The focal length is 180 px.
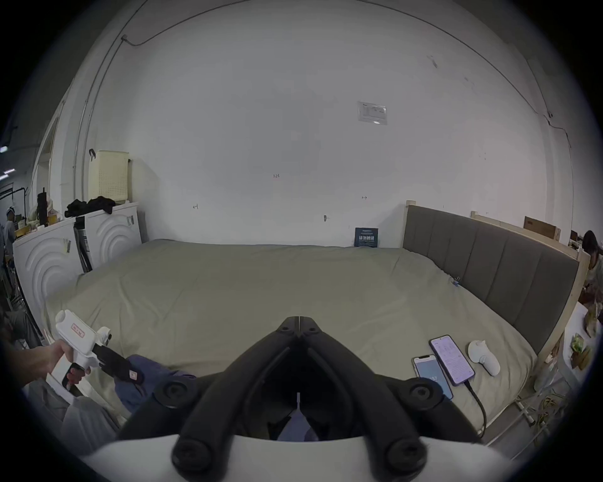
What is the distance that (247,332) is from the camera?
1.386ft

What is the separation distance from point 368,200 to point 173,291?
1.24 metres

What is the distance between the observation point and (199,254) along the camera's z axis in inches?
37.02

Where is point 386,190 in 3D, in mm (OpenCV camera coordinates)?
(605, -365, 1149)

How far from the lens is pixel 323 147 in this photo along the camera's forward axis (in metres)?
1.08

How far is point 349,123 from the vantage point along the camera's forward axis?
102.6 cm

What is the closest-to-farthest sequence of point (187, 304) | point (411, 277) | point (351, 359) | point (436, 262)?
point (351, 359) → point (187, 304) → point (411, 277) → point (436, 262)

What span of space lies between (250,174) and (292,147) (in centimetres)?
33.6

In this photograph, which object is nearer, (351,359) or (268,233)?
(351,359)

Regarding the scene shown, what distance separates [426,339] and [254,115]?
1.48 metres

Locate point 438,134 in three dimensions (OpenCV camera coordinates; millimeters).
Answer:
(1121, -876, 992)

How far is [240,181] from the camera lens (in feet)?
3.77

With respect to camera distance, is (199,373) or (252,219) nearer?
(199,373)

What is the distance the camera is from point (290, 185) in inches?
45.54

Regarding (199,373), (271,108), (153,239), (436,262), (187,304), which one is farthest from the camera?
(153,239)

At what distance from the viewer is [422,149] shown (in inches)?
41.14

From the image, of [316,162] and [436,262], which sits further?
[316,162]

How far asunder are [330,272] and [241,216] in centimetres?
77.2

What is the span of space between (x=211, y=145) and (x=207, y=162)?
0.428ft

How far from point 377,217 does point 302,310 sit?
0.95 m

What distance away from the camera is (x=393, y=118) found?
99.4 cm

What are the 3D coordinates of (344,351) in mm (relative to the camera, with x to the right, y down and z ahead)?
(19, 49, 69)

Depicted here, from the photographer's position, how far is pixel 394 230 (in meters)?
1.22
